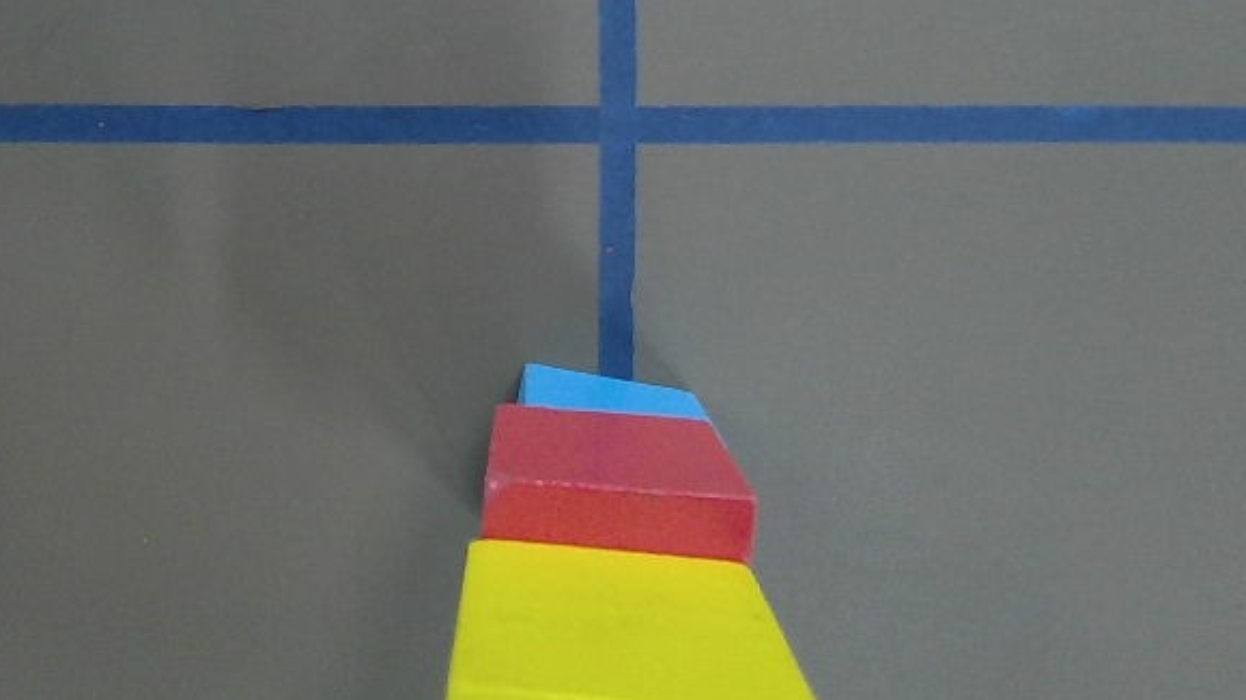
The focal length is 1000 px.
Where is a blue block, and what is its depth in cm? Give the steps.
Location: (545, 388)
Endpoints: (522, 383), (699, 406)
Size in the image = sqrt((699 - 522)^2 + (406 - 383)^2) = 178 px
Real size: about 4.7 cm
Distance = focal length * real size / size in the image = 1000 * 4.7 / 178 = 26.4 cm
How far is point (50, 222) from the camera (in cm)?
26.6
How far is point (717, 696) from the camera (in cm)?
14.7
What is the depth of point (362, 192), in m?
0.268
